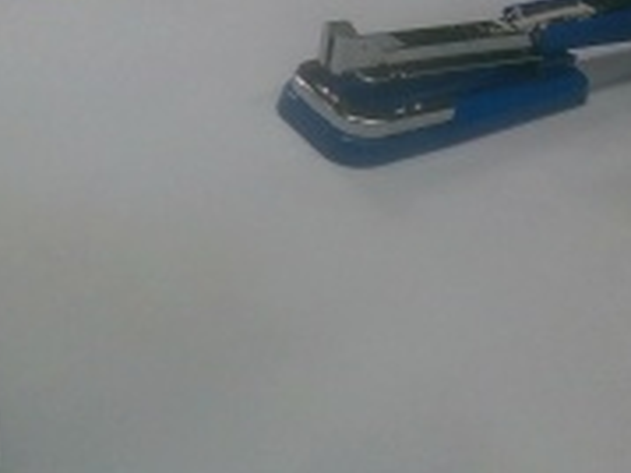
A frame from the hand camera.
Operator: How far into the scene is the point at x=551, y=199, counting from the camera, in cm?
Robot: Around 28 cm.
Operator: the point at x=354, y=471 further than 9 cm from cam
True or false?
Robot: True
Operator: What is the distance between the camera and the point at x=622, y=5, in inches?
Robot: It's roughly 14 in from the lens.
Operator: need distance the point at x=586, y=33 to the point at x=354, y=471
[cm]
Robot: Somewhere around 24 cm.
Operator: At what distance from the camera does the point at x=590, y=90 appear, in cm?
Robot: 36 cm or so.
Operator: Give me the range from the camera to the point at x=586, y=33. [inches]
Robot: About 13 in from the camera.
